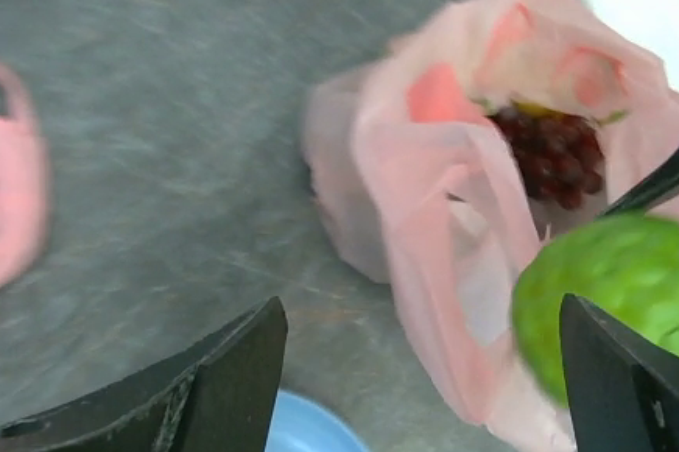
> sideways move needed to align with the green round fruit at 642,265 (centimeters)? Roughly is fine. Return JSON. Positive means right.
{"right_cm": 7}
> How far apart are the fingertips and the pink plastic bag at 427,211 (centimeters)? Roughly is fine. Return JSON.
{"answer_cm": 21}
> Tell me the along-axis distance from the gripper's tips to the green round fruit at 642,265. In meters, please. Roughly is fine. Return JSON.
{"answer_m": 0.03}
